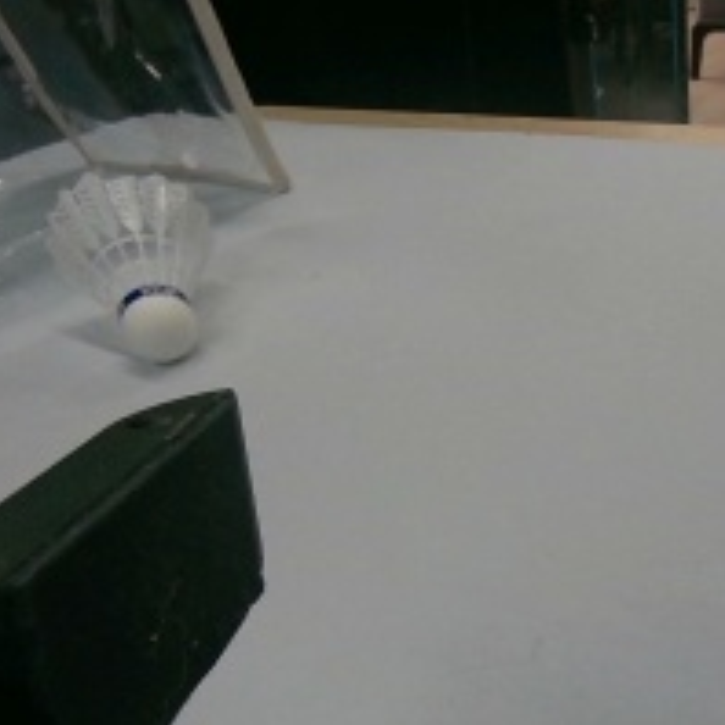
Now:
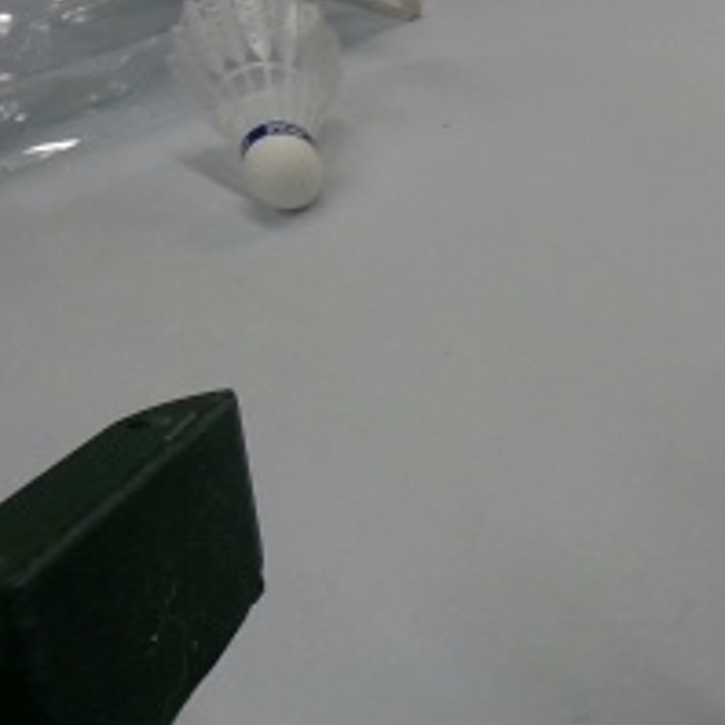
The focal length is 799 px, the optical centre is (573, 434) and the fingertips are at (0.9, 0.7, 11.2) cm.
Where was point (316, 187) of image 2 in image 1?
[193, 338]
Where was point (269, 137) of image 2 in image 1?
[144, 298]
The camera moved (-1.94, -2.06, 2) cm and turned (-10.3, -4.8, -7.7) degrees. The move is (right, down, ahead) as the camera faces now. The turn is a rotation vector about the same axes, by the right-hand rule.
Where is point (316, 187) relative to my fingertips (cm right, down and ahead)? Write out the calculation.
Same point in image 1: (193, 338)
Lens distortion: small
With the camera's turn undone = (193, 338) rotated by (10.3, 4.8, 7.7) degrees = (283, 147)
Disparity in y = 147 - 187 = -40 px
Pixels from centre = 147 - 434 = -287 px
Depth = (focal length * move down - pixels from centre * move ahead) / disparity = (799 * (-2.06) - (-287) * 2) / (-40) = (-1645.94 - (-574)) / (-40) = -1071.94 / (-40) = 26.8 cm
Right of the camera = (x - centre x) * depth / focal length = (316 - 573) * 26.8 / 799 = -8.6 cm
Down from the camera = (y - centre y) * depth / focal length = (187 - 434) * 26.8 / 799 = -8.3 cm
From the fingertips = (right, down, depth) - fingertips = (-8.6, -8.3, 26.8) - (0.9, 0.7, 11.2) = (-9.5, -9.0, 15.6) cm
Between the fingers? no
